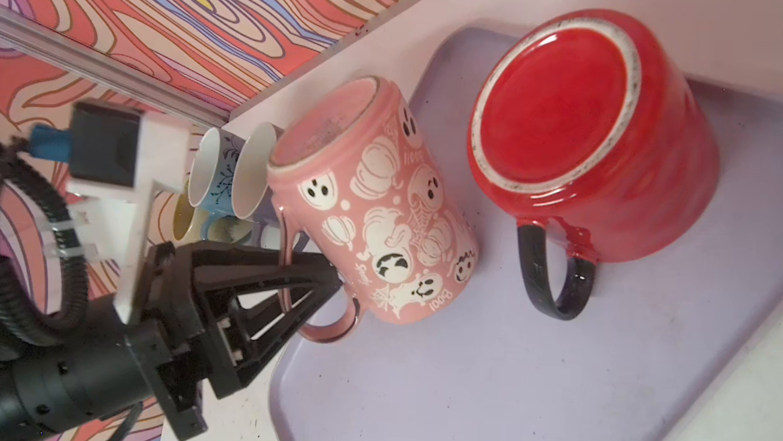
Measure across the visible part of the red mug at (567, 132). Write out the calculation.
True span ≈ 11.4 cm
Endpoints: (509, 49), (652, 253)
Span in the image = √((652 − 509)² + (253 − 49)²) = 249 px
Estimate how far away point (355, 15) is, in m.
0.475
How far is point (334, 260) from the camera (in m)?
0.230
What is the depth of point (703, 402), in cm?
17.3
